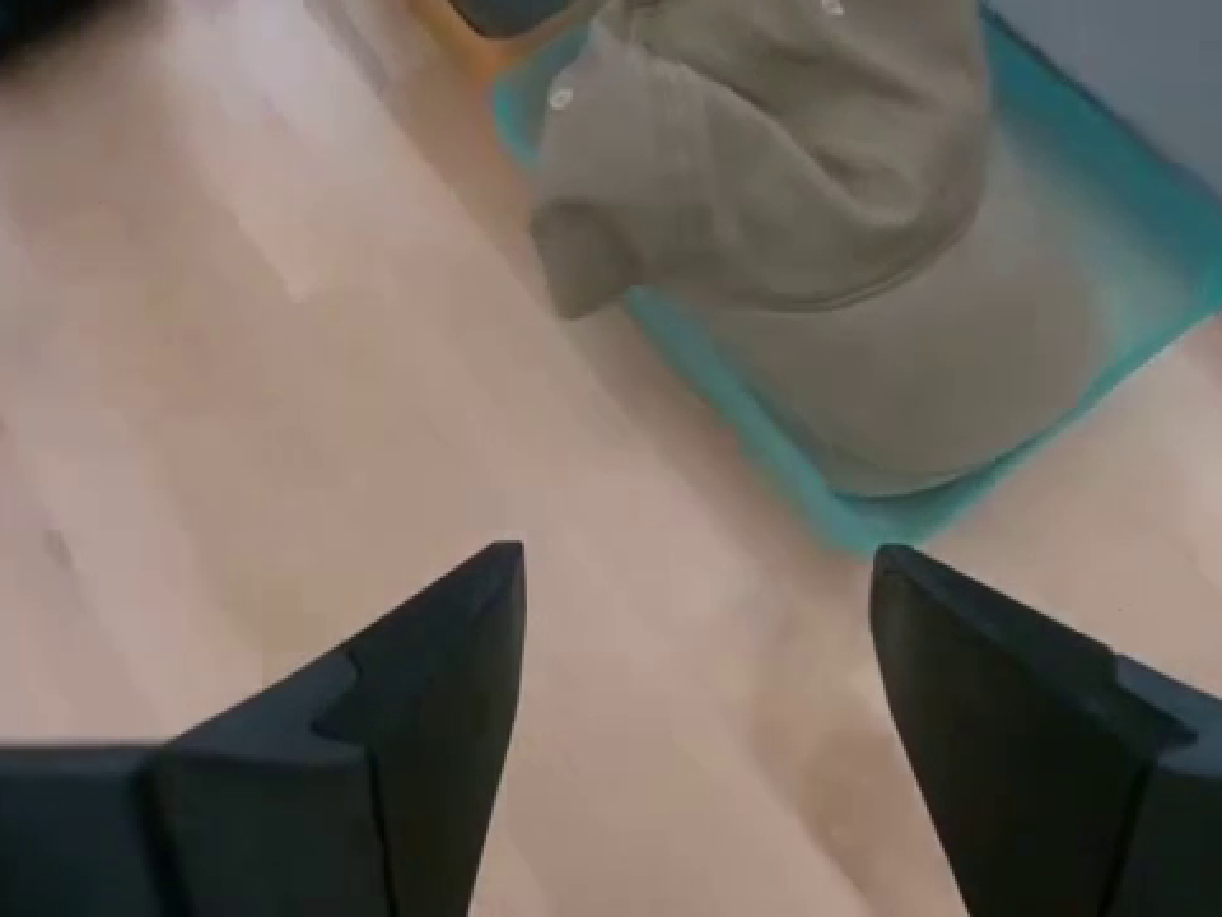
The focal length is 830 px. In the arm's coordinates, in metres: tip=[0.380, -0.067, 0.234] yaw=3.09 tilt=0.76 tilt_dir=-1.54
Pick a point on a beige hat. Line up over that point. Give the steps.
Beige hat: pixel (777, 169)
Going straight down, the gripper lands at: (695, 732)
Offset right in the image ≈ 0.029 m
Offset up in the image ≈ 0.158 m
Image right, in the arm's axes = (cos(yaw), sin(yaw)) = (cos(3.09), sin(3.09)) = (-0.999, 0.052)
Image up, in the arm's axes = (-sin(yaw), cos(yaw)) = (-0.052, -0.999)
Move = offset right * image right + offset up * image up = 0.029 * (-0.999, 0.052) + 0.158 * (-0.052, -0.999) = (-0.037, -0.156) m
Goal = tip + move = (0.380, -0.067) + (-0.037, -0.156) = (0.343, -0.223) m
Distance to move = sqrt((-0.037)^2 + (-0.156)^2) = 0.160 m
Lined up before the move (within 0.02 m)? 0.160 >= 0.02, so no
